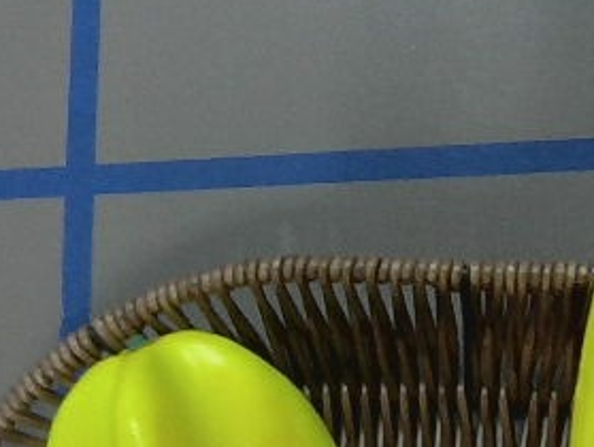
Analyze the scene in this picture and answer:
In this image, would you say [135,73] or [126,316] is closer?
[126,316]

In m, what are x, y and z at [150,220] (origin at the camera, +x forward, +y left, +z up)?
(0.325, 0.046, 0.001)

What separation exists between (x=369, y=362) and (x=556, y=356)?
0.176 feet

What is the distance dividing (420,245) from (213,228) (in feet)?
0.218

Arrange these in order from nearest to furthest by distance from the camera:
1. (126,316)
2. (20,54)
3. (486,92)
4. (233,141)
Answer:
(126,316)
(486,92)
(233,141)
(20,54)

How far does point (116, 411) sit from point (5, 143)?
0.132m

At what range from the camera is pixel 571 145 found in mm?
292

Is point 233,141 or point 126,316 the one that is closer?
point 126,316

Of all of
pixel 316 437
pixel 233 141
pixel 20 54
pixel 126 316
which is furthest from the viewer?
pixel 20 54

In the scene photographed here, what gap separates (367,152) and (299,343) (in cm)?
6.5

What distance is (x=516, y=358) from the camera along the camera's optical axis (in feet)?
0.890

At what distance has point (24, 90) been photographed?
34.1 centimetres

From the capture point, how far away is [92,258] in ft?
1.081

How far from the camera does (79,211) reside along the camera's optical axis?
33.2 centimetres

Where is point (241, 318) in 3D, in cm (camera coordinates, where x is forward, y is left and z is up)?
(27.8, 1.5, -2.6)

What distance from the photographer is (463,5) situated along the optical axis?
0.999ft

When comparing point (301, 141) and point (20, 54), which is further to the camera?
point (20, 54)

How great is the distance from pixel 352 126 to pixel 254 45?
0.140 feet

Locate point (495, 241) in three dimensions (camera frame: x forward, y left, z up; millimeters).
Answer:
(295, -60, -6)

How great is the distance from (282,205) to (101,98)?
72 mm

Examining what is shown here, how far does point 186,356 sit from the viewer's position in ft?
0.817

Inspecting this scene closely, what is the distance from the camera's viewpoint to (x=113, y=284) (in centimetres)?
32.7

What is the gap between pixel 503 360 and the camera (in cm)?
27.5
